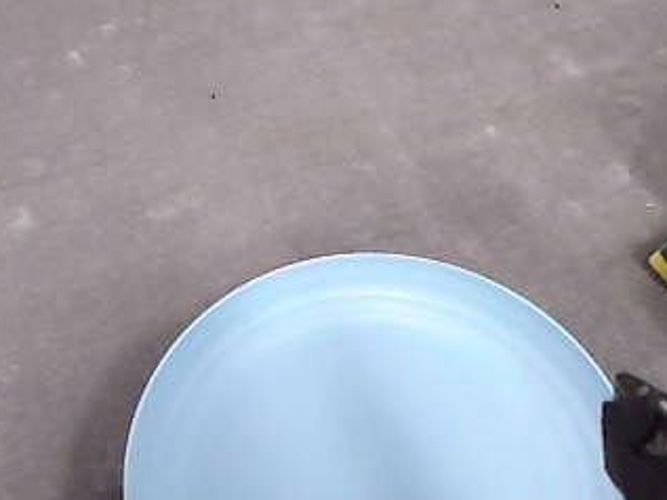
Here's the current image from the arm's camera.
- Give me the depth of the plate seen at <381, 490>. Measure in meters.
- 0.393 m.
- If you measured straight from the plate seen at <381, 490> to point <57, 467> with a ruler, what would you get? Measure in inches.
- 5.3 in.
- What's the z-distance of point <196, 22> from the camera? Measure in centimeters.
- 58.9 cm.
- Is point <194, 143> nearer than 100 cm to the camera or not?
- Yes.
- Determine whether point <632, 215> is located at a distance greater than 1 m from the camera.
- No.
